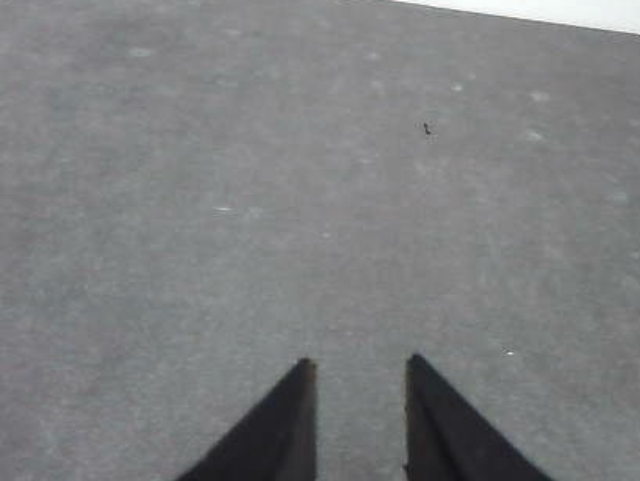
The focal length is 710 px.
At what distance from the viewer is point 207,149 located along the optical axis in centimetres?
41.8

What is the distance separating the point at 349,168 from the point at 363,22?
26.3 centimetres

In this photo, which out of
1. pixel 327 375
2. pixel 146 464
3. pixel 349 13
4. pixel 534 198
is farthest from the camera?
pixel 349 13

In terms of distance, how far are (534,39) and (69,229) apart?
0.47 meters

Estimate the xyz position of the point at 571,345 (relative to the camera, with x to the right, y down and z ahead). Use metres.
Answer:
(0.112, 0.047, 0.312)

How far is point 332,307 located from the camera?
0.32 metres

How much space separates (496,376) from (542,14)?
1.655 ft

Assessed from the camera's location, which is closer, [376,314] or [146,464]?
[146,464]

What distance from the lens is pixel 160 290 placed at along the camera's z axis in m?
0.32

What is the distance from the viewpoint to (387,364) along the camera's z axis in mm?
292

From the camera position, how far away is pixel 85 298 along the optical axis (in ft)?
1.01

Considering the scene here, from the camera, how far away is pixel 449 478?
0.282 ft

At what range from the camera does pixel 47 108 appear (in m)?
0.44

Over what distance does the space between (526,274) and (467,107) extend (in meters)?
0.19

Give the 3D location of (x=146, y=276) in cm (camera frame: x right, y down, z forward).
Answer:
(-7.7, 1.6, 32.2)

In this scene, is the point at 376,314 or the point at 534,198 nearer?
the point at 376,314

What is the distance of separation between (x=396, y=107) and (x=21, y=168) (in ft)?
0.80

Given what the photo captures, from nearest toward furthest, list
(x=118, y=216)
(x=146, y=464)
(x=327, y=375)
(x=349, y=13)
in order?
(x=146, y=464), (x=327, y=375), (x=118, y=216), (x=349, y=13)

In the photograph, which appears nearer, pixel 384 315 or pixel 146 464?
pixel 146 464

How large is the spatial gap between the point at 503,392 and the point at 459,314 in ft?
0.15

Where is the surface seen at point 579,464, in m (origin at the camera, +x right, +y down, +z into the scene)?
(0.095, 0.082, 0.260)

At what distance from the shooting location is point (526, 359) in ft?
0.99

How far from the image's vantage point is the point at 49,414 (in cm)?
25.8
